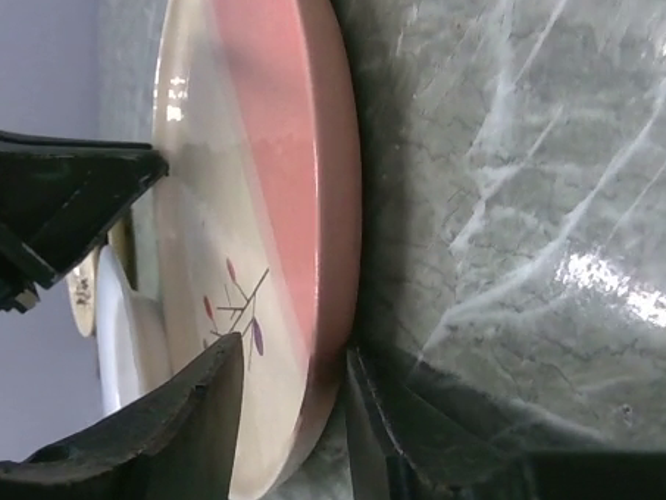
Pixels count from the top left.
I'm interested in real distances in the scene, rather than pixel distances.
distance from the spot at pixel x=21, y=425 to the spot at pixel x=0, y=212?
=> 65.7 cm.
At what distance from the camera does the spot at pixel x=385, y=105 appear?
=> 13.6 cm.
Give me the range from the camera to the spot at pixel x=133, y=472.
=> 6.5 cm.
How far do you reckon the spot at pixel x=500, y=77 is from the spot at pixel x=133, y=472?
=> 8.6 cm.
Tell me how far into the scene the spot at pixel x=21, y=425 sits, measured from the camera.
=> 77.7 cm.
